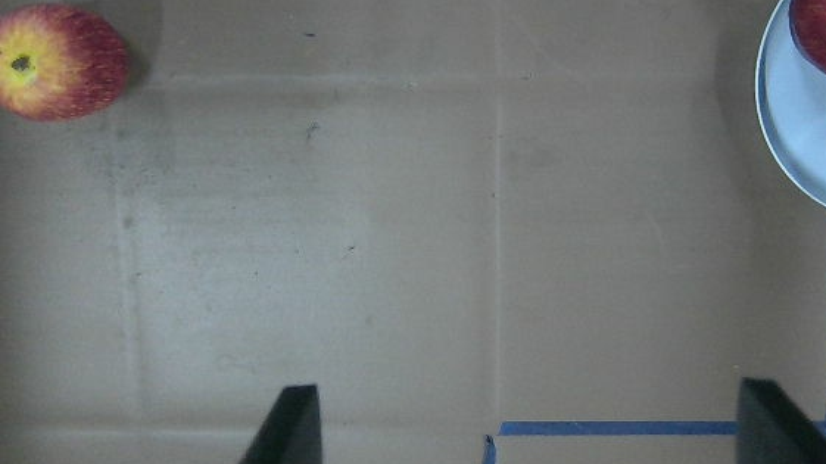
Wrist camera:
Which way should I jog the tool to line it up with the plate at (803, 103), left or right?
The answer is right.
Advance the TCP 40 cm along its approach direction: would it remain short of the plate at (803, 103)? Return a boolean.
false
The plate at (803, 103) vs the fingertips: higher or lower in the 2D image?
The plate at (803, 103) is higher in the 2D image.
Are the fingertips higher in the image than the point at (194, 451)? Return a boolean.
True.
